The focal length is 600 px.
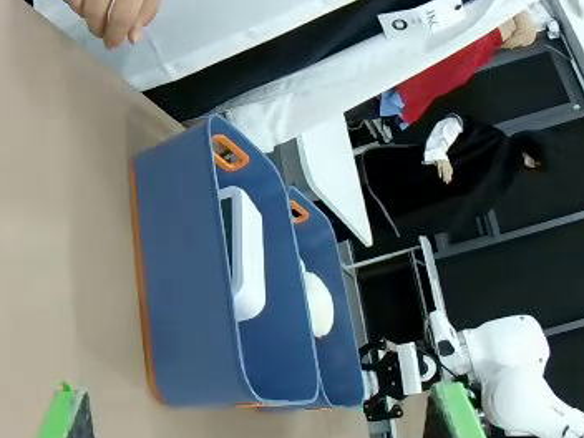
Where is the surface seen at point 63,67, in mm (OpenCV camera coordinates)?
(-206, -140, 511)

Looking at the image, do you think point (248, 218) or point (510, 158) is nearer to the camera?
point (248, 218)

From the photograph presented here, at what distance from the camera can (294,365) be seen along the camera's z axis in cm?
65.0

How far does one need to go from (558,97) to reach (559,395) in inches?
100.82

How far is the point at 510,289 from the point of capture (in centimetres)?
483.8

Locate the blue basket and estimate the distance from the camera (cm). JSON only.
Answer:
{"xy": [194, 277], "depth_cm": 50.5}

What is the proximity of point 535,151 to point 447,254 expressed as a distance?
217.3 centimetres

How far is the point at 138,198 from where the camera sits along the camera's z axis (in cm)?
56.2

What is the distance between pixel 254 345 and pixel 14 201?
0.350 m

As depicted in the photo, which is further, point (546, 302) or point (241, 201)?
point (546, 302)

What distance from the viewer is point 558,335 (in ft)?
15.060

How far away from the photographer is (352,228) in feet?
5.365

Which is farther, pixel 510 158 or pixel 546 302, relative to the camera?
pixel 546 302

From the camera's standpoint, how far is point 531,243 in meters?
4.845

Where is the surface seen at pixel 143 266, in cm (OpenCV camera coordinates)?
(-13.5, 4.3, 53.7)

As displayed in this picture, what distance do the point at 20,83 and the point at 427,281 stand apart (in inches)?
195.27

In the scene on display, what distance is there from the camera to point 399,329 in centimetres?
519.8

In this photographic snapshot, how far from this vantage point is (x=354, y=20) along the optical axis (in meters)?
0.666
